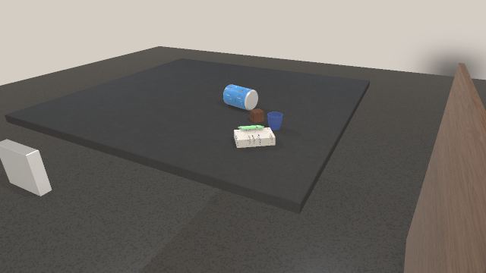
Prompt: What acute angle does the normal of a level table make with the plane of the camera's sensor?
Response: 26 degrees

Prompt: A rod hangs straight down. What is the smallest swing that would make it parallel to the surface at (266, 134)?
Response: 88 degrees

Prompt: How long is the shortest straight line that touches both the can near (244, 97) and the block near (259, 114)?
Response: 5.6 cm

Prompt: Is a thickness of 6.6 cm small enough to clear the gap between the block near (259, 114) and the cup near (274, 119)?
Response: no

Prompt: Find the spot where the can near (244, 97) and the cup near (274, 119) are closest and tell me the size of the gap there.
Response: 13.1 cm

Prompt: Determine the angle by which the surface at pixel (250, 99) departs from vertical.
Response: 1 degree

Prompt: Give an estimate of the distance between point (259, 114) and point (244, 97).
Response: 10.1 cm

